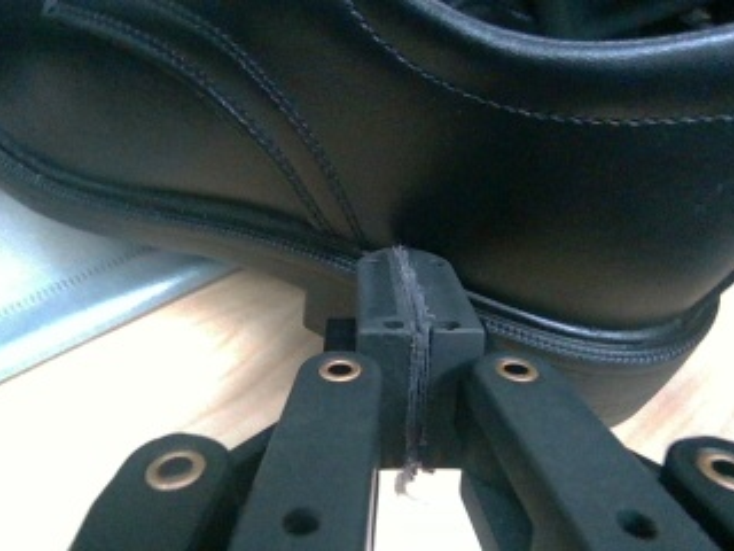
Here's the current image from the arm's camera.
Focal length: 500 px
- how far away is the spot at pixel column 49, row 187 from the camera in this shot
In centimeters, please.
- Approx. 13.7 centimeters.
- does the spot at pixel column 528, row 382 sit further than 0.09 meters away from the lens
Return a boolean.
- False
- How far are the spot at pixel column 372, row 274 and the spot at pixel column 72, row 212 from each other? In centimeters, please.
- Approx. 9.8 centimeters.
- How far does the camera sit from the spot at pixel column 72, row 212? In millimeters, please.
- Approx. 140 millimeters.
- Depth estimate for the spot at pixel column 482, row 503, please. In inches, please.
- Approx. 2.9 inches.
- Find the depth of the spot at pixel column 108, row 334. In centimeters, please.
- Approx. 17.2 centimeters.
